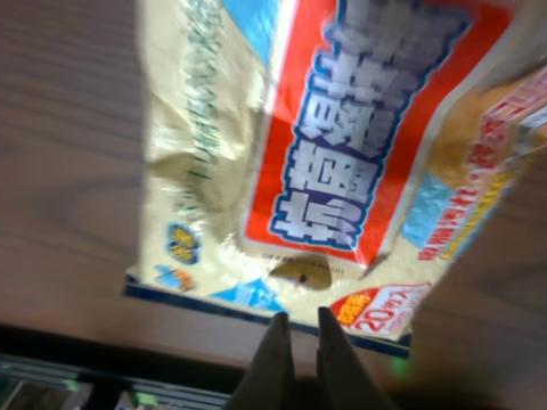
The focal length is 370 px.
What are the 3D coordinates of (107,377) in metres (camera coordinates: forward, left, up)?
(0.316, 0.138, -0.145)

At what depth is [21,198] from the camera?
19.8cm

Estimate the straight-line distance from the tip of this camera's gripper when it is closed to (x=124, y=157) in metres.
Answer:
0.116

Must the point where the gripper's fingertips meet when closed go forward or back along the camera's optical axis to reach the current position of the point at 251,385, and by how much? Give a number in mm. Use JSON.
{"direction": "back", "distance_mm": 33}

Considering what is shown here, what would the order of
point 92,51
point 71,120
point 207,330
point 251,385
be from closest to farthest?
point 251,385
point 92,51
point 71,120
point 207,330

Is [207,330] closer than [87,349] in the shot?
Yes

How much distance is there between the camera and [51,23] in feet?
0.428

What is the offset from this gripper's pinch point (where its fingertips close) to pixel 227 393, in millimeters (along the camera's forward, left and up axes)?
(217, 43, -124)

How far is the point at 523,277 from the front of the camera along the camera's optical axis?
18.4cm

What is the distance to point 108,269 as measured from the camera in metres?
0.233

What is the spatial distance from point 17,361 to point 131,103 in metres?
0.285

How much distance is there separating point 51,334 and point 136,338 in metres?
0.076

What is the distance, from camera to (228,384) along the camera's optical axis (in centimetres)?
31.7

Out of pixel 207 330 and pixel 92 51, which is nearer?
pixel 92 51

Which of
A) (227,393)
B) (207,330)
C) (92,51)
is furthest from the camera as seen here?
(227,393)

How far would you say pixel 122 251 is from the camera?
21.8 centimetres

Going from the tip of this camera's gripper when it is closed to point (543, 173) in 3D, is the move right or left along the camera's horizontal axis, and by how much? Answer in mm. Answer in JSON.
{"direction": "right", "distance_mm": 103}

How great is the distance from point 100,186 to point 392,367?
0.767 feet

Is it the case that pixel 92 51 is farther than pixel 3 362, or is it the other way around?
pixel 3 362

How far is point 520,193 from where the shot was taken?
0.490 ft

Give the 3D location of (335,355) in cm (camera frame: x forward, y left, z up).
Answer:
(6.9, -1.2, -2.8)

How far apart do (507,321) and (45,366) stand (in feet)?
1.150

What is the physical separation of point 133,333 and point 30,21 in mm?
228

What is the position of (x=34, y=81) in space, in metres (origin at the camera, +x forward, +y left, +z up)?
(0.148, 0.093, 0.048)

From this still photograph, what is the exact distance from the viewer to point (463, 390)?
0.283 m

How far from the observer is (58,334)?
0.312 meters

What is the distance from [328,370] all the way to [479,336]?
21.0 centimetres
